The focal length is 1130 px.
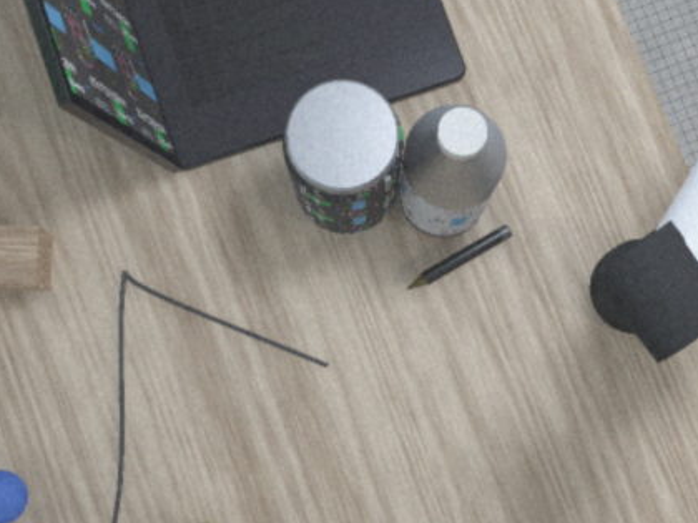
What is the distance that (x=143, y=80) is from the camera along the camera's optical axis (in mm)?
851

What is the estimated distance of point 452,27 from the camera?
0.896 m

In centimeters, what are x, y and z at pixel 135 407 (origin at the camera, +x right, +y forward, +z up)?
(-16.0, 85.7, -11.0)

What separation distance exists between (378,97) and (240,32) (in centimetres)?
19.6

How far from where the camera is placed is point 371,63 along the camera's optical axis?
2.889 feet

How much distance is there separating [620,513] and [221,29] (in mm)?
479

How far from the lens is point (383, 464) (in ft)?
2.780

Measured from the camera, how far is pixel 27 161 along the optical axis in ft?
2.907

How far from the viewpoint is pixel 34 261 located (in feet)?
2.738

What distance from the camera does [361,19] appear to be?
2.907ft

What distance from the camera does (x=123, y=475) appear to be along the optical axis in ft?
2.788

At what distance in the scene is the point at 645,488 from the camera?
2.759 ft

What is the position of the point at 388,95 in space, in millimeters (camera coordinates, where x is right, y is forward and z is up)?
(30, 877, 128)

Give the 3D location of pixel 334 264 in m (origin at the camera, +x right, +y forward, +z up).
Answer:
(-0.011, 0.870, -0.003)
